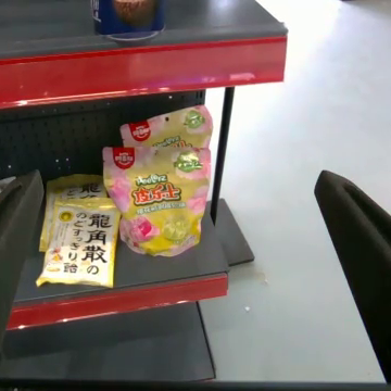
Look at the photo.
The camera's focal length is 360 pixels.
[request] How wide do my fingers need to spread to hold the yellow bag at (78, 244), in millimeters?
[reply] 118 mm
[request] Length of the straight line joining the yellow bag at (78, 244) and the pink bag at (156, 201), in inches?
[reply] 6.8 in
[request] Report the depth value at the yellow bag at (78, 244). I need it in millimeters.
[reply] 652 mm
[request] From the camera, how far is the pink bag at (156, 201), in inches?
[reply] 23.4 in
